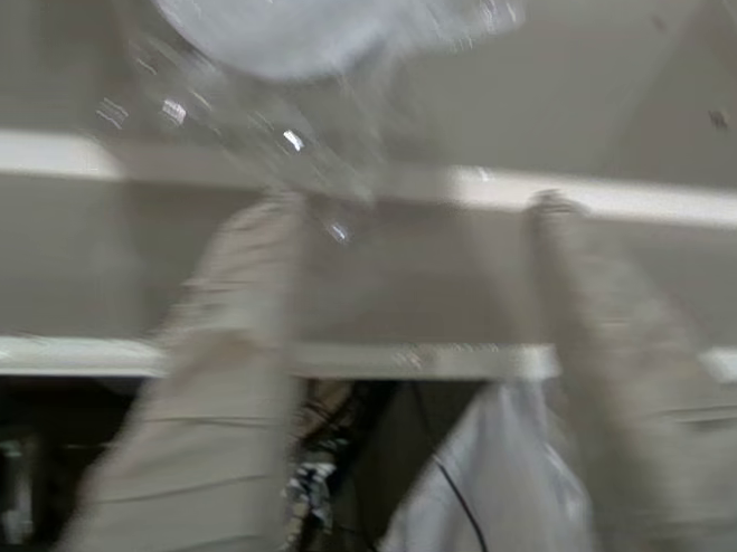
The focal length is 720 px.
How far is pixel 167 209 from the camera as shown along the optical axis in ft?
0.668

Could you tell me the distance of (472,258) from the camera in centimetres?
22.0

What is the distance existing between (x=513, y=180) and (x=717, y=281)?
0.080m

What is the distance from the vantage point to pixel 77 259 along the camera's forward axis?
188mm

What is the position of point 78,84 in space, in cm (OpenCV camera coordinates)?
(-8.7, -5.8, 21.3)

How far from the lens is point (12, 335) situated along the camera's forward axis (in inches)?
6.79

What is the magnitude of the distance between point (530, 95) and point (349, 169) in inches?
3.44

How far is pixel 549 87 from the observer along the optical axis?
0.270 m

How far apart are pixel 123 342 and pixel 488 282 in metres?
0.105

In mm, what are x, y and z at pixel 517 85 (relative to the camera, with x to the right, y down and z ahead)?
(55, -70, 265)

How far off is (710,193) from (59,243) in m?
0.214

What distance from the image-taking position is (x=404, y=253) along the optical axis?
213 millimetres

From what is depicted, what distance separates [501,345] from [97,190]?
12.3 centimetres

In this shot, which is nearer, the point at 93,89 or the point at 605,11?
the point at 93,89

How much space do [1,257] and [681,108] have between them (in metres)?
0.245

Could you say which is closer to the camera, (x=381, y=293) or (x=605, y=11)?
(x=381, y=293)

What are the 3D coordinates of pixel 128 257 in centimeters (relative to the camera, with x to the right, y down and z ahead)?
(-6.5, -0.5, 19.2)

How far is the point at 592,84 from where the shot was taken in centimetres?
27.7

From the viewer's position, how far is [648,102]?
10.94 inches

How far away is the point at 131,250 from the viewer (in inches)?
7.64
